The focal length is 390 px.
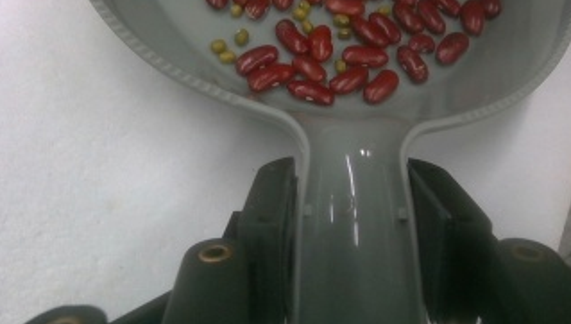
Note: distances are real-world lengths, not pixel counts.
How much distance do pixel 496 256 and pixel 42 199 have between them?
4.78 inches

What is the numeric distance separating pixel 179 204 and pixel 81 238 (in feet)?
0.095

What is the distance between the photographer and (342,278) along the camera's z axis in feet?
0.249

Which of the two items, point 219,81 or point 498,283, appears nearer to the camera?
point 498,283

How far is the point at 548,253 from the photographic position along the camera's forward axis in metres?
0.064

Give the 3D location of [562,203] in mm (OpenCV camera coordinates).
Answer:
(103, 15, 137)

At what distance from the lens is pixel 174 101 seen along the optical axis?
133mm

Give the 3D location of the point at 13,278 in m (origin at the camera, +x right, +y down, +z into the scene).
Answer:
(-0.075, 0.032, 0.112)

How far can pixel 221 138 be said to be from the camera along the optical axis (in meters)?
0.131

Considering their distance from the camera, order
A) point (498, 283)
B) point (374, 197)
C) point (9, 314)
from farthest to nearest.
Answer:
point (9, 314) > point (374, 197) > point (498, 283)

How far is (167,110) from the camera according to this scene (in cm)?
13.2

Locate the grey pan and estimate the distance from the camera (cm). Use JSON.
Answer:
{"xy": [505, 86], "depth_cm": 11.2}

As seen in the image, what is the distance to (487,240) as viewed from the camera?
0.069 m

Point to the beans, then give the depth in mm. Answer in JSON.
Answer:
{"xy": [321, 45], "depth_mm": 131}

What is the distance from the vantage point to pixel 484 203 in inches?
5.24

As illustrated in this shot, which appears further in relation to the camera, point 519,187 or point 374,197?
point 519,187

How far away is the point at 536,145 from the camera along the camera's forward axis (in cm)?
14.4

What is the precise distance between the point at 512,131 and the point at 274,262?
0.393ft
